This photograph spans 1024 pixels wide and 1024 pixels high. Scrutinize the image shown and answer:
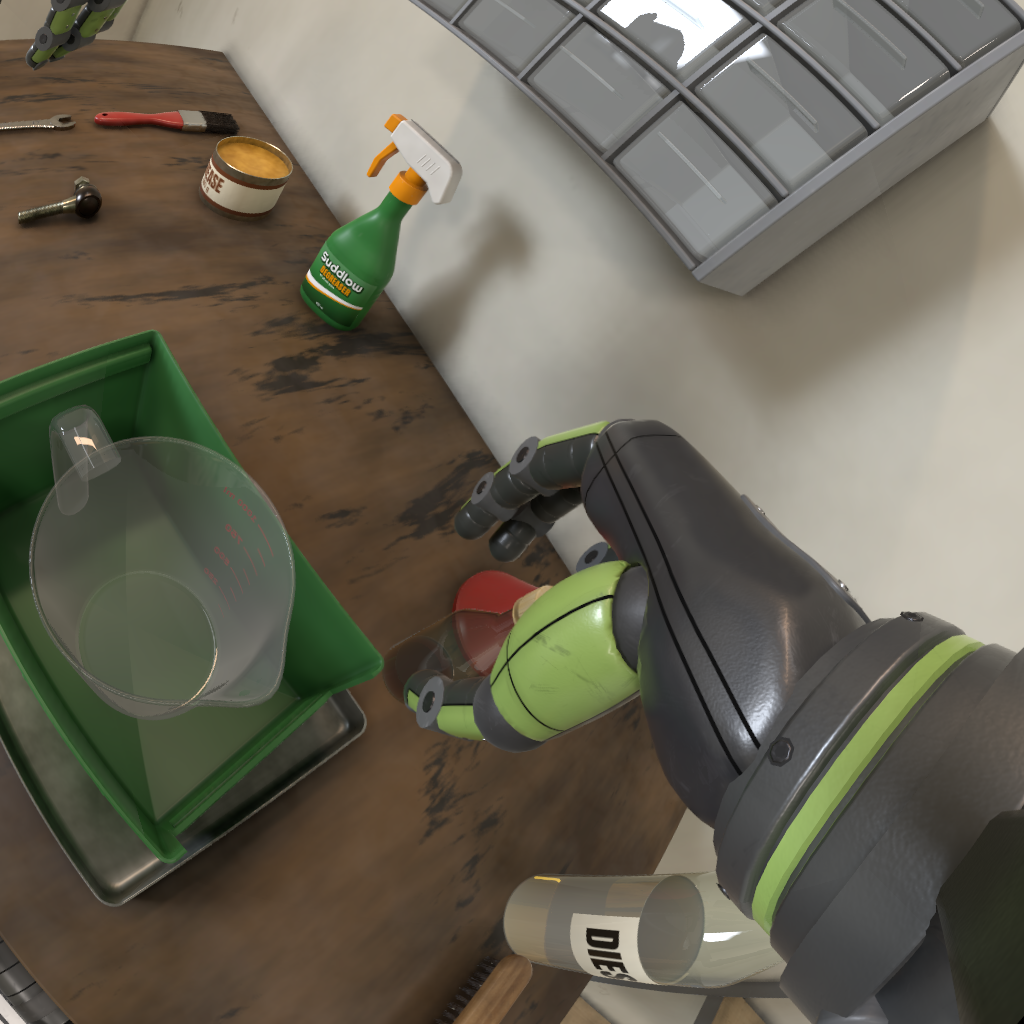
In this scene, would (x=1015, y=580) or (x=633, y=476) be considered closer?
(x=633, y=476)

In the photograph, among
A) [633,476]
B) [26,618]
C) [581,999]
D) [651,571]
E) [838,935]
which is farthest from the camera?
[581,999]

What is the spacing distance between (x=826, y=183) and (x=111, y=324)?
0.538 m

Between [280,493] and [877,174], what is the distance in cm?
50.4

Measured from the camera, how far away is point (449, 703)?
139mm

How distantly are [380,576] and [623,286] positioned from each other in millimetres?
343

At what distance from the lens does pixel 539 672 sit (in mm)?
104

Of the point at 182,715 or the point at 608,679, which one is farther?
the point at 182,715

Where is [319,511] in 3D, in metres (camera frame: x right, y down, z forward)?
(-0.160, 0.000, 0.420)

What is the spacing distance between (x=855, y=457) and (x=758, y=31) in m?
0.341

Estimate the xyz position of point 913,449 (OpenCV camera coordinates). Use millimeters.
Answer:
(339, -53, 355)

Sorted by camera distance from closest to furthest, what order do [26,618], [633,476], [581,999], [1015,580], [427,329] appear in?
[633,476], [26,618], [1015,580], [427,329], [581,999]

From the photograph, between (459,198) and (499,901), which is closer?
(499,901)

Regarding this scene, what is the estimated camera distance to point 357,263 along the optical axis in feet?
1.526

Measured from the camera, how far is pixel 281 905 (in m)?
0.252

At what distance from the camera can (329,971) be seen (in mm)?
242

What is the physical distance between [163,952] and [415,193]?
61.3 centimetres

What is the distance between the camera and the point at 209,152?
1.689 feet

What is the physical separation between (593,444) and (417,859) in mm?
343

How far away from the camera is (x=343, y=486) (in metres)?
0.447

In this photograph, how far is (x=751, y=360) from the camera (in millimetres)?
416

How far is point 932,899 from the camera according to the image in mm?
30

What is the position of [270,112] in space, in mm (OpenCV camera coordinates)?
(-401, -663, 635)
